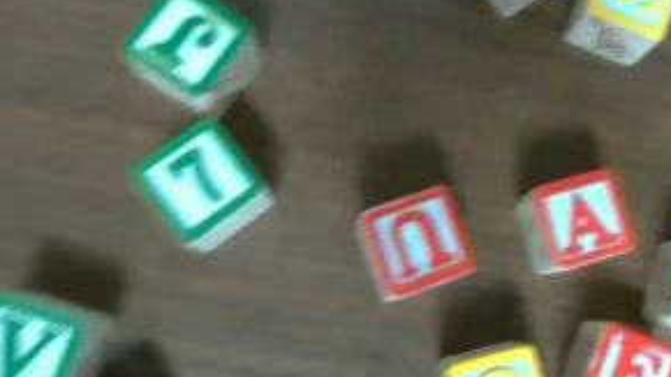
Let me know whether the surface at (x=114, y=281) is farther from the camera than 5 in. Format: JSON -> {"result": true}
Along the viewing direction, how far away is the surface at (x=535, y=86)? Answer in inches. Format: JSON -> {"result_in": 11.0}
What depth would a depth sensor at the camera report for the surface at (x=408, y=318)? Answer in inches. Format: JSON -> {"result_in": 10.6}
How far into the scene is the surface at (x=417, y=183), counting from the camera? Answer in inches. Format: JSON -> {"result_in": 10.9}
Check whether the surface at (x=477, y=373) lies at a greater depth than the surface at (x=109, y=186). Format: JSON -> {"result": false}
How far off is the surface at (x=290, y=301) from whoever took this picture? Answer in inches. Format: JSON -> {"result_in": 10.6}
If I drew a straight line from the surface at (x=290, y=301) to the surface at (x=535, y=86), how long would it be? Answer in inches. Format: JSON -> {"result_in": 4.8}
